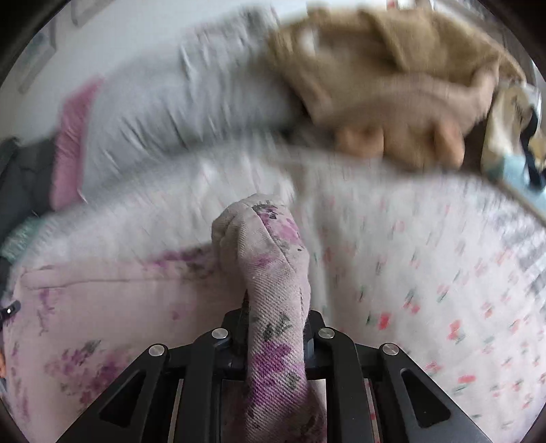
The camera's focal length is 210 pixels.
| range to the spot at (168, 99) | 43 cm. |
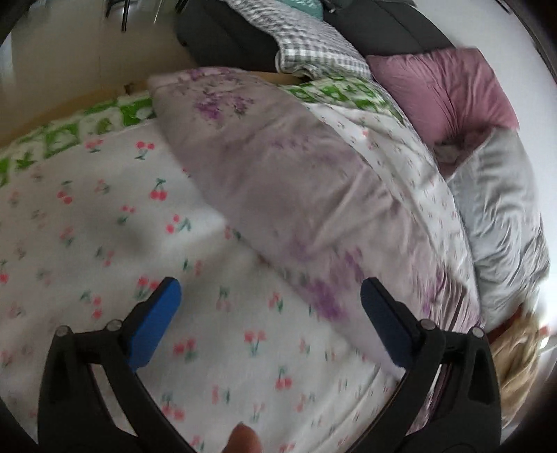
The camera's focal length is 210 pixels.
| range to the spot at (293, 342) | 13 cm. |
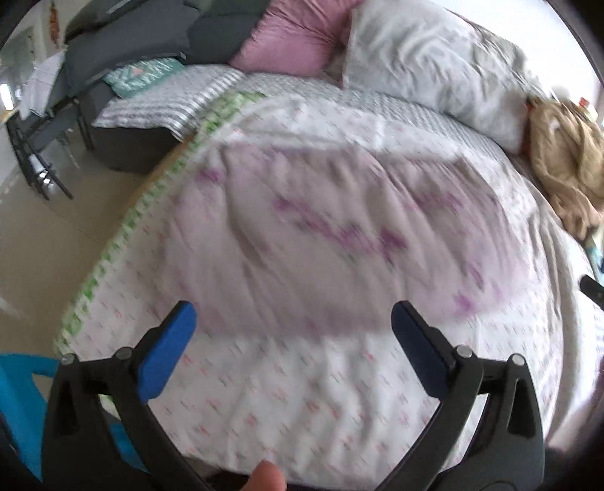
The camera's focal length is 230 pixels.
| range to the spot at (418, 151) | 41 cm. |
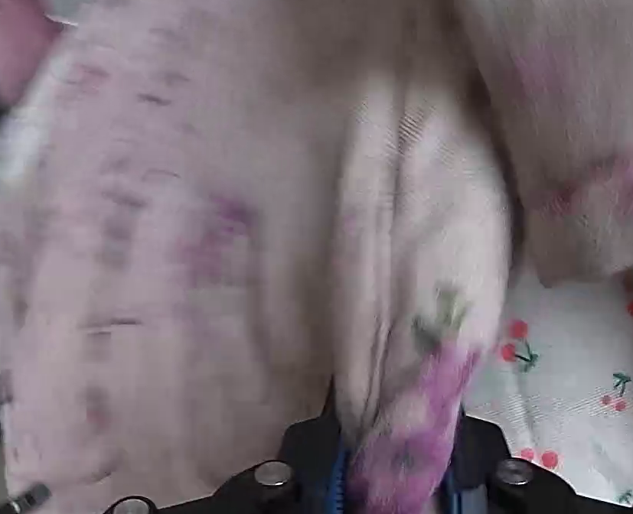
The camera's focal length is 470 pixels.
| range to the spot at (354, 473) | 9 cm. |
